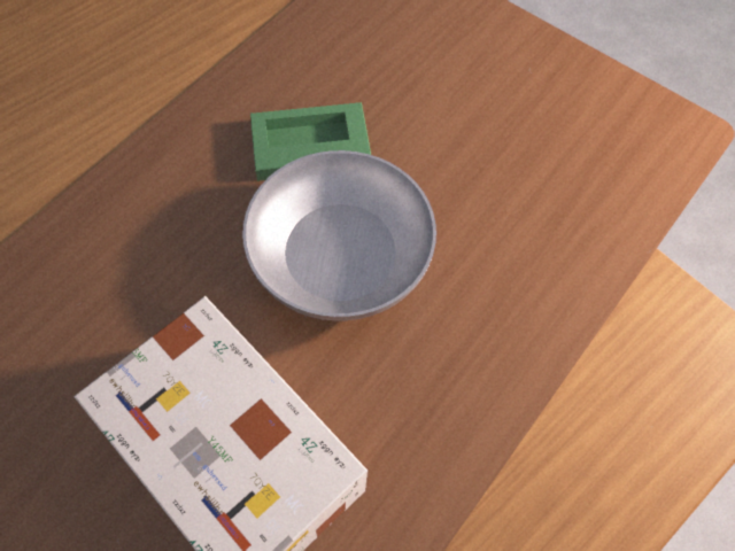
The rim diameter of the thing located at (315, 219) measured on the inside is 11.3 cm.
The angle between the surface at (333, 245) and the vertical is 90°.
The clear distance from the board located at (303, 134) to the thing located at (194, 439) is 11.3 cm.
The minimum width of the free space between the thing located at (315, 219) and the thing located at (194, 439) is 3.2 cm.
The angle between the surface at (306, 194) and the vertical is 52°.
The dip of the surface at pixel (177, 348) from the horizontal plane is 0°.
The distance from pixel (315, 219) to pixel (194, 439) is 17.3 cm.
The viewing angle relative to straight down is 27°.
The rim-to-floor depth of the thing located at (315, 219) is 2.8 cm.
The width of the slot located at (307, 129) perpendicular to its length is 2.4 cm.
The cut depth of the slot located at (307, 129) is 1.1 cm.
